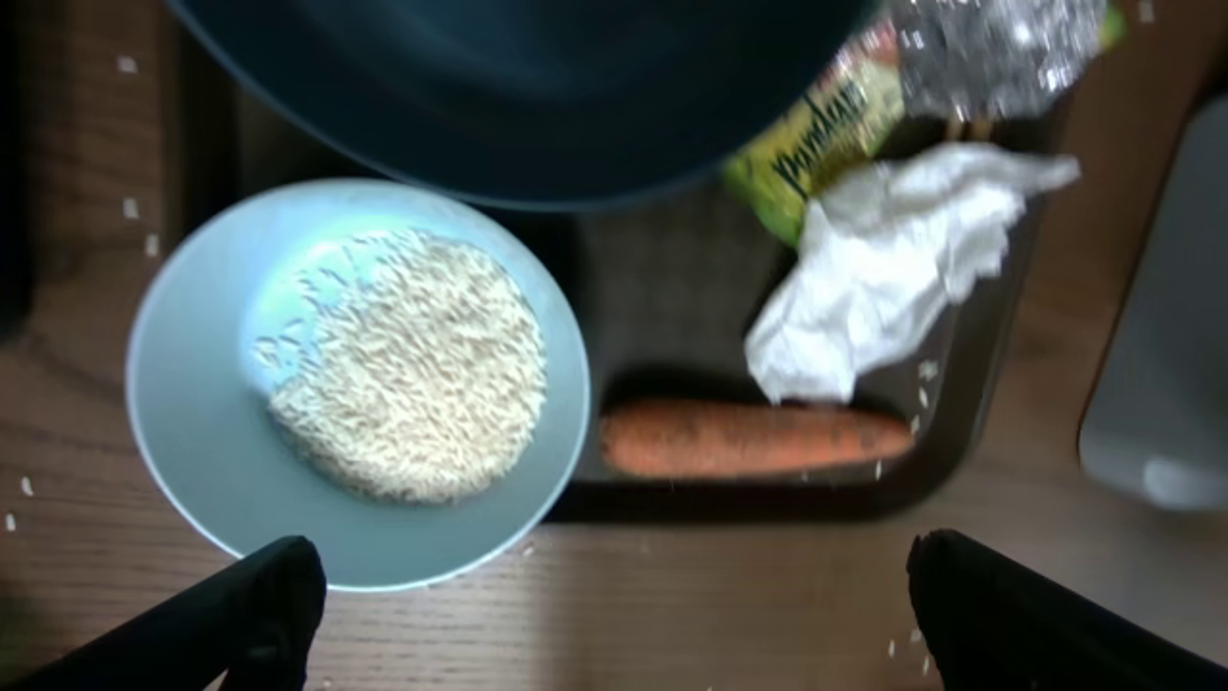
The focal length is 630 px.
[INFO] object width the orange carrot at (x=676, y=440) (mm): 25
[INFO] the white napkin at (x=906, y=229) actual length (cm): 11.8
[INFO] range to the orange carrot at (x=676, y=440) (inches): 8.5
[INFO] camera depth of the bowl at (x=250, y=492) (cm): 18.9
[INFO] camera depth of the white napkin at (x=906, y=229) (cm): 21.9
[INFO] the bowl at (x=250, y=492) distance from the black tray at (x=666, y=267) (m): 0.155
